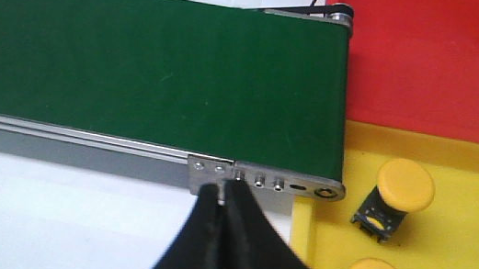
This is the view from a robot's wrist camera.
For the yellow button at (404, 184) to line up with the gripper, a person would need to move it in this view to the left.
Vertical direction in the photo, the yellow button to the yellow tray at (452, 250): down.
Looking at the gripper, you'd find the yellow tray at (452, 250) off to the right in this shot.
